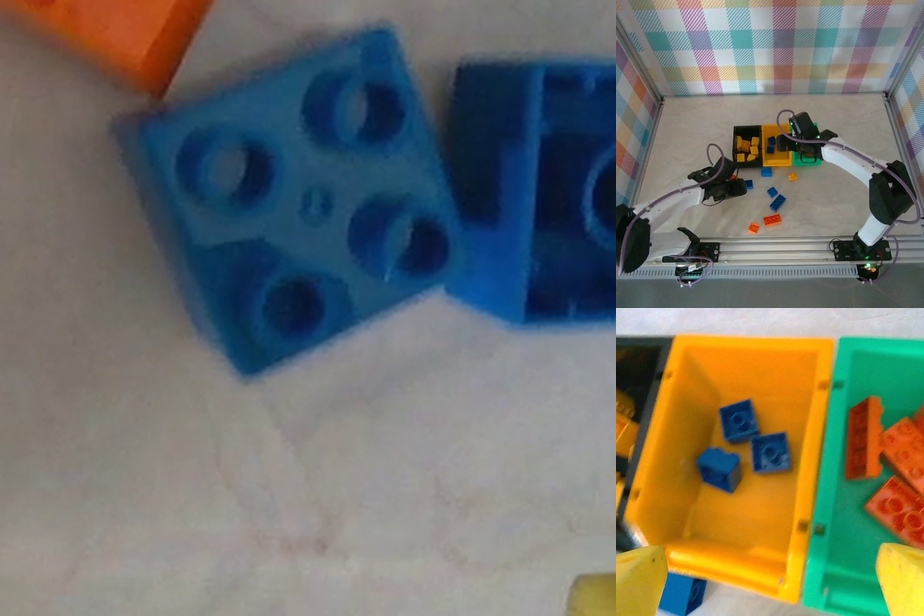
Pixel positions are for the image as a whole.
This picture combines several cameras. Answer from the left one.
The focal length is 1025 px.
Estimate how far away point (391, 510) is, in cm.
14.5
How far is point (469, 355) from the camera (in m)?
0.14
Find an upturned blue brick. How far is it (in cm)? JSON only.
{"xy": [606, 193], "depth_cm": 12.5}
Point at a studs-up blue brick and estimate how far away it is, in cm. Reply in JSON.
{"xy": [300, 198], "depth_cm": 11.3}
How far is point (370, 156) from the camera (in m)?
0.11
